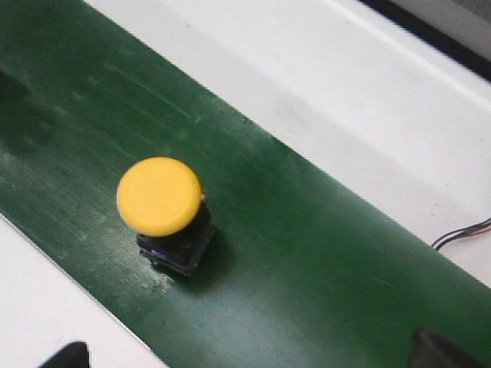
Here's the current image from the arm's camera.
<question>Jaw opening for the yellow button @ column 160, row 191 in centimetres? A rough figure will do. Answer in JSON.</question>
<answer>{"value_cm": 4}</answer>
<question>In this picture, how far from the camera is the yellow button @ column 160, row 191 in centimetres? A rough figure will do. Answer in JSON.</question>
<answer>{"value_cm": 23}</answer>
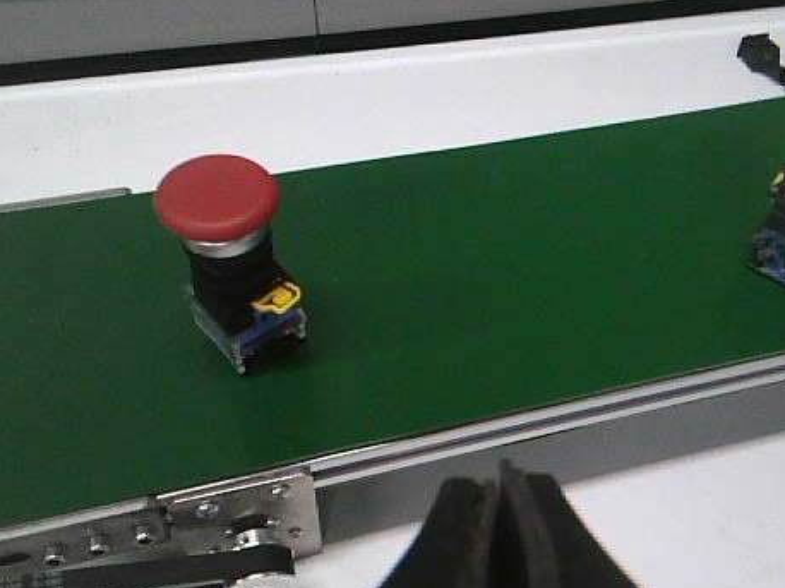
<question>Jaw opening for the red button @ column 215, row 198 in centimetres? A rough figure will do. Answer in JSON.</question>
<answer>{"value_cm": 4}</answer>
<question>In this picture, how far from the camera is the red button @ column 215, row 198 in centimetres? A rough figure will do. Answer in JSON.</question>
<answer>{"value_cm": 27}</answer>
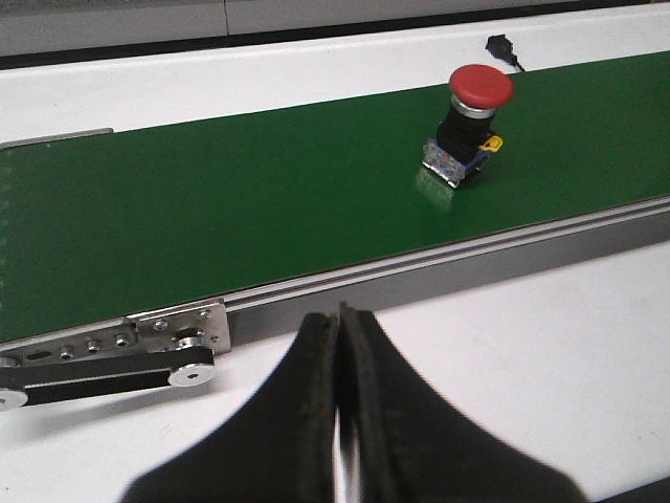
<question>In this picture, how far from the camera is the red button @ column 479, row 86 in centimetres? A rough figure will do. Answer in JSON.</question>
<answer>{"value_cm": 29}</answer>
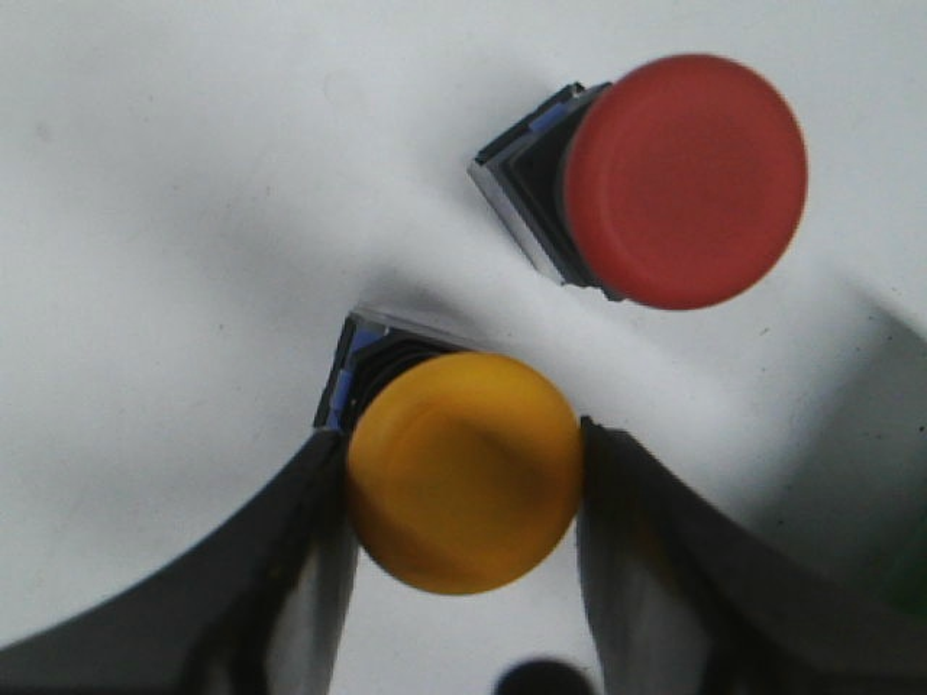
<question>In this picture, how far from the camera is the red button @ column 687, row 173 in centimetres? A rough figure will do. Answer in JSON.</question>
<answer>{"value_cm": 11}</answer>
